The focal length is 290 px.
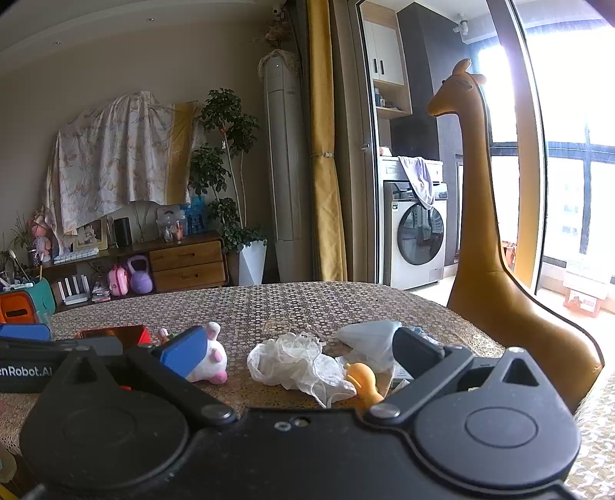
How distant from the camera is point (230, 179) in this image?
6.421ft

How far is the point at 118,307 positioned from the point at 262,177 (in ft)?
4.95

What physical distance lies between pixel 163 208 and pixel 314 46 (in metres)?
1.59

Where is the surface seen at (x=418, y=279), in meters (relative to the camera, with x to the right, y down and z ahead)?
(0.900, 0.131, 2.081)

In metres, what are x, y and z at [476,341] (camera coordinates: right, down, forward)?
(0.351, 0.158, 0.482)

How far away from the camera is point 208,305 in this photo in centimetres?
76.9

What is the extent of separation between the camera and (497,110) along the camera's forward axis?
200.3 cm

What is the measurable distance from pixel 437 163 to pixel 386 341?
2.02m

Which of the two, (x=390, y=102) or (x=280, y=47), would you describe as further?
(x=390, y=102)

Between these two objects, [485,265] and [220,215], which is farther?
[220,215]

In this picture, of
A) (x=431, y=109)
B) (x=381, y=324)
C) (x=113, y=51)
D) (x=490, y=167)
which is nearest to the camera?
(x=381, y=324)

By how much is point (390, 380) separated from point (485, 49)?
3.20 metres

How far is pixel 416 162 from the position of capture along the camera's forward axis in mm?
1902

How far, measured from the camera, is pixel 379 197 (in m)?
1.74

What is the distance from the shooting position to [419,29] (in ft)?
5.76

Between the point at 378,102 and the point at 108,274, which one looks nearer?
the point at 108,274

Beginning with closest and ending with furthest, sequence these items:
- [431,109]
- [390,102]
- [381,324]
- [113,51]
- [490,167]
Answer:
1. [381,324]
2. [490,167]
3. [431,109]
4. [113,51]
5. [390,102]

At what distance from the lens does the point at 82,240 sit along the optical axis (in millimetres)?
1722

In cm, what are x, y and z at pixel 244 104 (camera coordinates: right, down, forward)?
(-43.5, -119.2, 189.2)

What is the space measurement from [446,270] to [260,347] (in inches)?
86.46

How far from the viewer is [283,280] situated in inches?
84.92

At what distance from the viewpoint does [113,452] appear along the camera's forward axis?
0.123 ft

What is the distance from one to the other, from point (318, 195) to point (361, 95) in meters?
0.72
